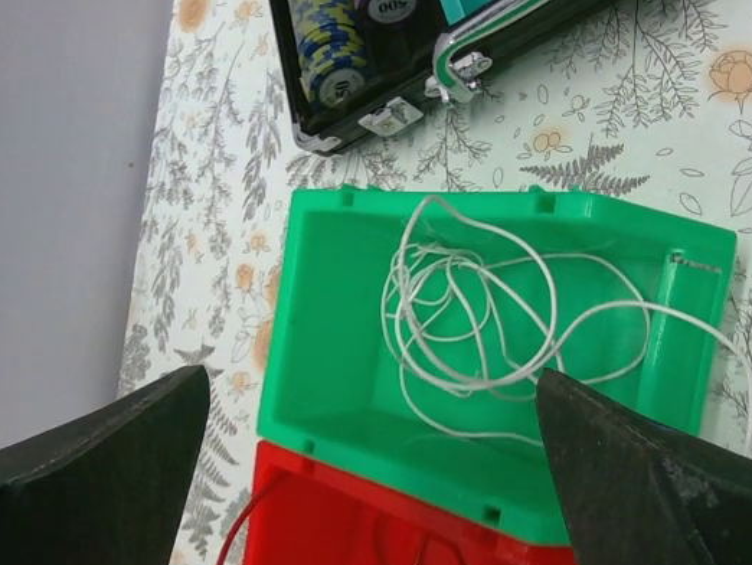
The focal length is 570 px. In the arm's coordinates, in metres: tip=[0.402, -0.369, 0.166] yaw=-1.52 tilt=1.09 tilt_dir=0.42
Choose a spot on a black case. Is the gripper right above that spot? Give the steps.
Black case: pixel (326, 133)
Spot straight below the gripper: (495, 380)
Gap right in the image ≈ -0.111 m
Gap up in the image ≈ 0.136 m
Image right, in the arm's axes = (cos(yaw), sin(yaw)) = (cos(-1.52), sin(-1.52)) = (0.051, -0.999)
Image up, in the arm's axes = (-sin(yaw), cos(yaw)) = (0.999, 0.051)
Move = gap right × image right + gap up × image up = -0.111 × (0.051, -0.999) + 0.136 × (0.999, 0.051) = (0.130, 0.118) m
Goal = tip + move = (0.402, -0.369) + (0.130, 0.118) = (0.532, -0.251) m
Length of the move = √(0.130² + 0.118²) = 0.176 m
Lined up (within 0.02 m)? 0.176 ≥ 0.02, so no
